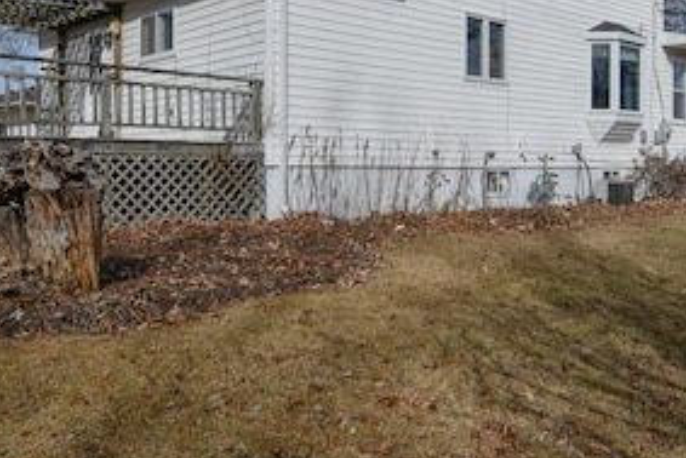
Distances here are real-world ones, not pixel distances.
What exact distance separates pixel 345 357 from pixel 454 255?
336cm

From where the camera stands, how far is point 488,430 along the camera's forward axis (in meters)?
4.29

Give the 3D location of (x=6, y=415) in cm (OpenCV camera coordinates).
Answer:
(-180, 100, 451)

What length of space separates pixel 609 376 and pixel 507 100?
9.95m

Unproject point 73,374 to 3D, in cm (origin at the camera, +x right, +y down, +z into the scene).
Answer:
(-162, 88, 503)

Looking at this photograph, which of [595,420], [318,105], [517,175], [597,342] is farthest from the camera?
[517,175]

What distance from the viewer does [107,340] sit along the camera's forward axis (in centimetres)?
560

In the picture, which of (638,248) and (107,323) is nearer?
(107,323)

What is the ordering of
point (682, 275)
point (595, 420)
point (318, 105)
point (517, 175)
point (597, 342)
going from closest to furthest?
point (595, 420)
point (597, 342)
point (682, 275)
point (318, 105)
point (517, 175)

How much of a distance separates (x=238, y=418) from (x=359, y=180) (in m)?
8.29

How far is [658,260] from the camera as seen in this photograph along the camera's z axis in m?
8.65

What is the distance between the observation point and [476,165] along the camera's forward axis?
14.0 metres

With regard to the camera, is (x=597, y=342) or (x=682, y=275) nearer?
(x=597, y=342)

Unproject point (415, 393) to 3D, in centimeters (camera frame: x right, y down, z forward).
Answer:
(45, 98, 474)

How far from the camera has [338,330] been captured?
19.0 ft

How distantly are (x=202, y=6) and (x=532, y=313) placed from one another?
878 centimetres

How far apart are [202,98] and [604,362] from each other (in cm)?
754

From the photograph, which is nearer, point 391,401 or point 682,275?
point 391,401

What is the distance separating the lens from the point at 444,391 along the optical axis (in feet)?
15.7

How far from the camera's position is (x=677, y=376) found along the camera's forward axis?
16.8 ft

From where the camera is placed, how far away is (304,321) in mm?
5993

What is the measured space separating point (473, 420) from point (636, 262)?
15.9 ft

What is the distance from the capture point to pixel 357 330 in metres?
5.80
